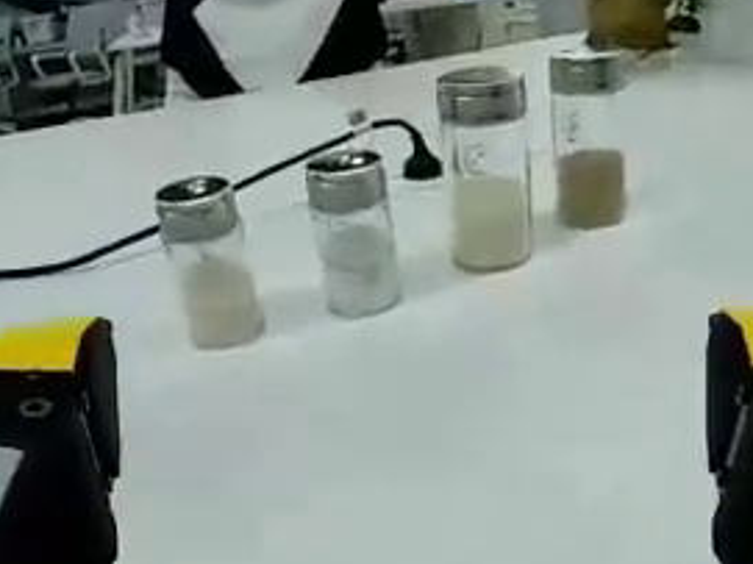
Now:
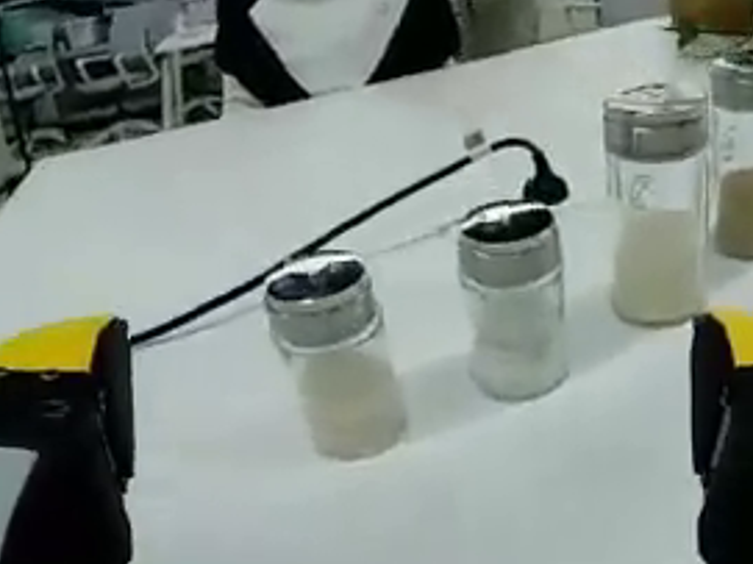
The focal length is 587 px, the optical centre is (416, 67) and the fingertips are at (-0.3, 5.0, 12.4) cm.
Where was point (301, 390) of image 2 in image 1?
[181, 287]
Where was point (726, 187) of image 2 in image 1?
[565, 164]
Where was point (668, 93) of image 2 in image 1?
[500, 73]
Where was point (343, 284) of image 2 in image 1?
[208, 192]
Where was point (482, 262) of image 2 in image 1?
[323, 192]
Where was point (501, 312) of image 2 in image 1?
[339, 237]
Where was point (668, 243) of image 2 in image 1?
[497, 202]
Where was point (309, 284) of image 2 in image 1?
[184, 193]
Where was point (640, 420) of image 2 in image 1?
[455, 339]
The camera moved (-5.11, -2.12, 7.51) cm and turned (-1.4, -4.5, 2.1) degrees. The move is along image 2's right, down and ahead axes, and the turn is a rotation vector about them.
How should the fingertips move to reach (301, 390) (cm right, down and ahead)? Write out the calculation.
Same point in image 1: (181, 287)
Lens distortion: too large to triangulate
Depth by eye ≈ 21.6 cm
Right of the camera ≈ -4.8 cm
Down from the camera ≈ 13.6 cm
From the fingertips = (right, down, depth) − fingertips = (-4.8, 13.6, 21.6) − (-0.3, 5.0, 12.4) = (-4.5, 8.6, 9.2) cm
Would the fingertips close on that exact spot? no
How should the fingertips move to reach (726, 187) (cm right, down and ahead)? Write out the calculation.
Same point in image 1: (565, 164)
Lens distortion: too large to triangulate
Depth by eye ≈ 31.3 cm
Right of the camera ≈ 18.7 cm
Down from the camera ≈ 7.3 cm
From the fingertips = (right, down, depth) − fingertips = (18.7, 7.3, 31.3) − (-0.3, 5.0, 12.4) = (19.0, 2.3, 18.9) cm
Would the fingertips close on that exact spot? no
